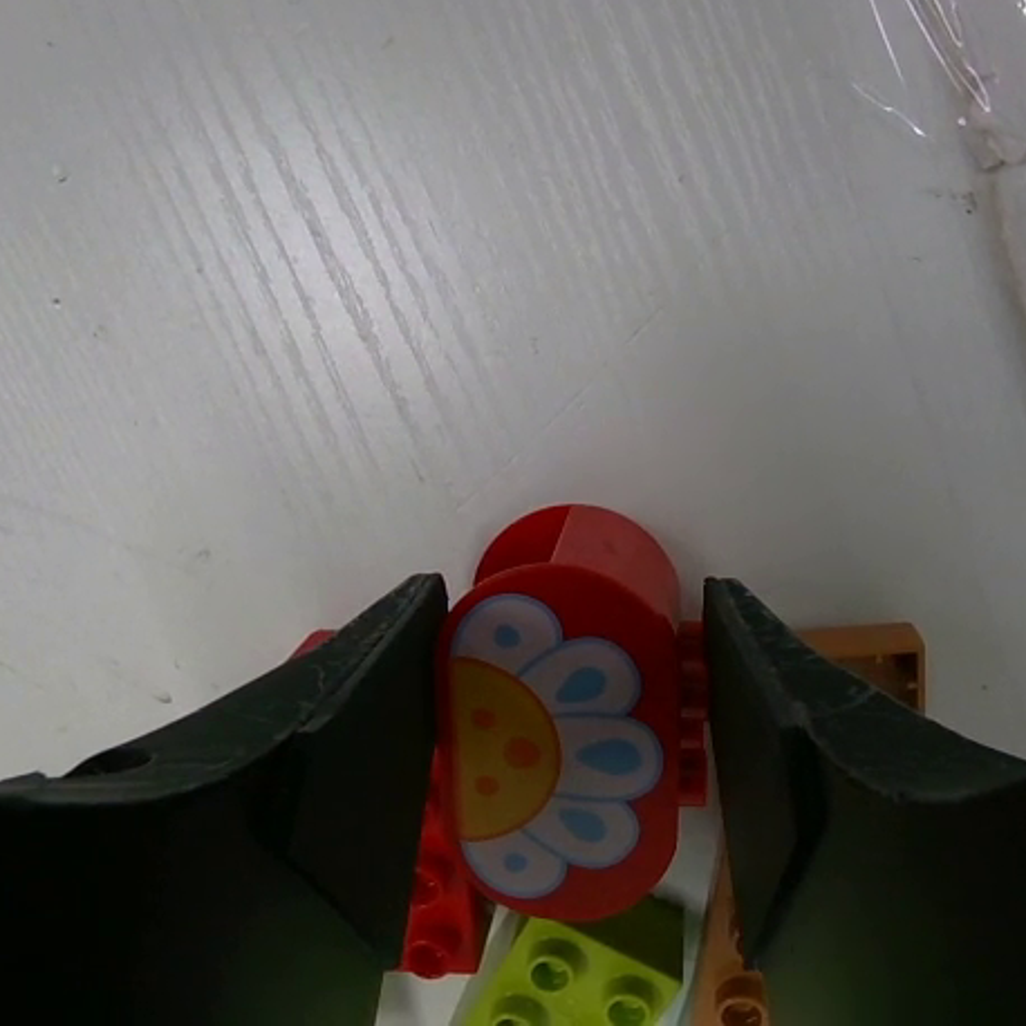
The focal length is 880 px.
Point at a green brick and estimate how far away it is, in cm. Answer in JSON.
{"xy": [608, 971], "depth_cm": 16.1}
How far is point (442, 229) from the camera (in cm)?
14.4
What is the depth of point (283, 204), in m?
0.145
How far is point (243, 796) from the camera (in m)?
0.066
